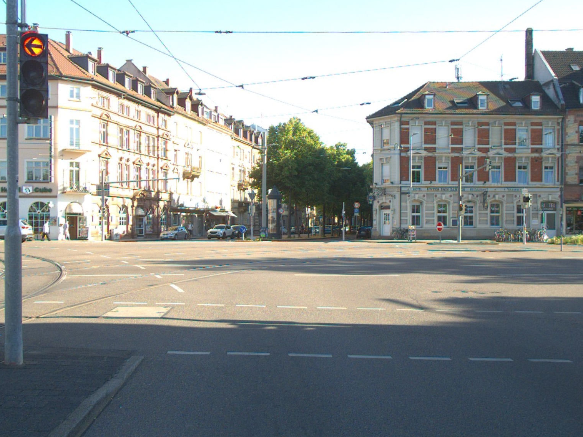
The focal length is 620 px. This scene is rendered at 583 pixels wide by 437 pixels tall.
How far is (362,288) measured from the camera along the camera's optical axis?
13636 millimetres

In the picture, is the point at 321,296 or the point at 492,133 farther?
the point at 492,133

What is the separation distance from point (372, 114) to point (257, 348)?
5504 centimetres

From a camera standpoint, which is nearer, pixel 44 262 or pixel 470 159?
pixel 44 262

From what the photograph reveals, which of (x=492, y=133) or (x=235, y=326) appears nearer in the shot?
(x=235, y=326)

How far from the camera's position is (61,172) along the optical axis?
56395 mm

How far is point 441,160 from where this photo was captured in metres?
58.5

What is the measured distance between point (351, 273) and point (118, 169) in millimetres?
50642

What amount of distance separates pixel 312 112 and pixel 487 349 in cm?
1708

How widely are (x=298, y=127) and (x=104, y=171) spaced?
21830 millimetres

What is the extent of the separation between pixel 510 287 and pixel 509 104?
162ft

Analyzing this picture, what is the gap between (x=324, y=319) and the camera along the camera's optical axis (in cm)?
953

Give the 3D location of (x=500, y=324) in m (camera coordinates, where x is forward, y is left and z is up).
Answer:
(9.54, -3.17, -1.53)

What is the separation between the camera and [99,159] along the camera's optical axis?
196ft

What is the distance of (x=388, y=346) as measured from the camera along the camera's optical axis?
7703 mm

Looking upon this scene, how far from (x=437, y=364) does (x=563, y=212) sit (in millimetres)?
57464

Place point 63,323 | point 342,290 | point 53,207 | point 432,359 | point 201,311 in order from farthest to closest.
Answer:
point 53,207
point 342,290
point 201,311
point 63,323
point 432,359

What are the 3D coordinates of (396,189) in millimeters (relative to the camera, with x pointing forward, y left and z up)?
(58318, -9768, 2580)

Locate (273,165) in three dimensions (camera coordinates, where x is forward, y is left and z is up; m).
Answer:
(68.82, 1.97, 5.57)

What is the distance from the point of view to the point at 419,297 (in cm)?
1246

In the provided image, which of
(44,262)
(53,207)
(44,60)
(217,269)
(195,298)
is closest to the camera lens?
(44,60)

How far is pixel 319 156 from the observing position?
227 feet

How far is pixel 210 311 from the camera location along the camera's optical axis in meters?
9.87
